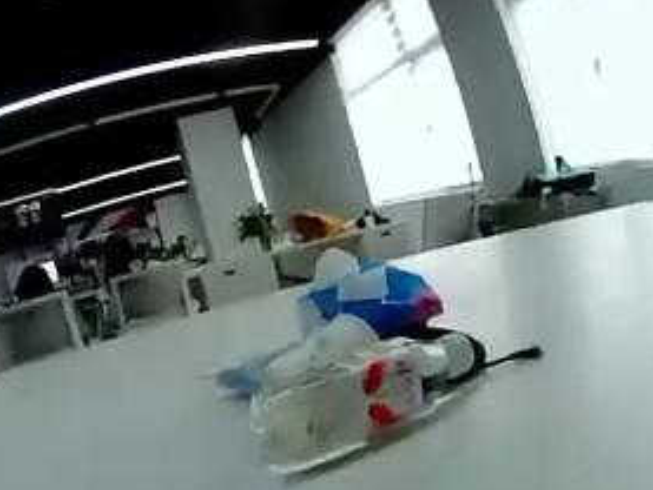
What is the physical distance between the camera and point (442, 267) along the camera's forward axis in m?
1.050

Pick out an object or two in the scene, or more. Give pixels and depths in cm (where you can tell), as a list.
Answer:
- blue tissue pack (380, 309): 49.9 cm
- black cable (503, 359)
- clear plastic bottle (326, 408)

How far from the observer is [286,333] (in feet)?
2.434

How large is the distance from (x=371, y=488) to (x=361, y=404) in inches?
2.52

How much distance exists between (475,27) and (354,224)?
1.775 m

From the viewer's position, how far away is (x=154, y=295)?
277.0 centimetres

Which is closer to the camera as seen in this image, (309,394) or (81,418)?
(309,394)

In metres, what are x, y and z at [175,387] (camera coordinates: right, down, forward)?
(-0.181, 0.170, 0.563)

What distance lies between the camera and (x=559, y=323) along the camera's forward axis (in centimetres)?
49.3

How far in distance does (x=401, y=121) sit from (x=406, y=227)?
1.158 meters

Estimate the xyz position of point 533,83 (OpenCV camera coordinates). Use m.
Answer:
(1.278, -1.023, 2.767)

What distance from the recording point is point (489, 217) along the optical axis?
2.926 metres

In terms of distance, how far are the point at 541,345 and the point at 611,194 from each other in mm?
2373

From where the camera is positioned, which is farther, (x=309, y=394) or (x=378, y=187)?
(x=378, y=187)

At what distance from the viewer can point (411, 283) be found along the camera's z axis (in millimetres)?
522

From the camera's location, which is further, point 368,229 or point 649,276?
point 368,229

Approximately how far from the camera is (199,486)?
302mm

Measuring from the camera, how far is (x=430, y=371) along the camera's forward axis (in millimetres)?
358
